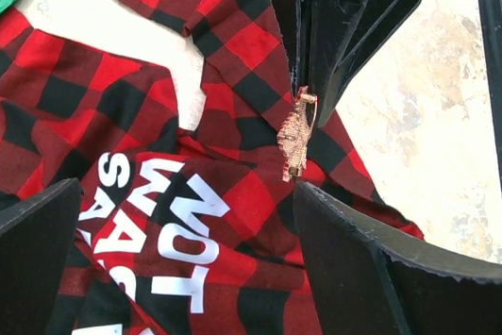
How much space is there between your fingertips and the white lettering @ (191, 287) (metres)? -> roughly 0.111 metres
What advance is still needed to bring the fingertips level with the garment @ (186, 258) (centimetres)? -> roughly 1.0 centimetres
